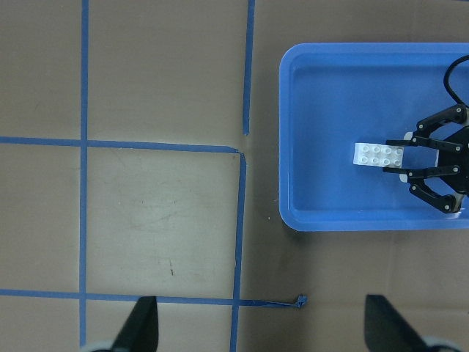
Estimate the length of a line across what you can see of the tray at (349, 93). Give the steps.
Actual span ≈ 26.5 cm
Edge pixels: (374, 43), (374, 229)
Span in the image = 229 - 43 = 186 px
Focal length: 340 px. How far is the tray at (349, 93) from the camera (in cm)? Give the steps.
Distance from the camera = focal length * actual span / span in the image = 340 * 26.5 / 186 = 48.4 cm
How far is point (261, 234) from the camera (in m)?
0.529
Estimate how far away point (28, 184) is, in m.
0.517
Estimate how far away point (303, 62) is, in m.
0.495
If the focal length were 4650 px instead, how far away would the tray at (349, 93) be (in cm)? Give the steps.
Distance from the camera = focal length * actual span / span in the image = 4650 * 26.5 / 186 = 662.5 cm
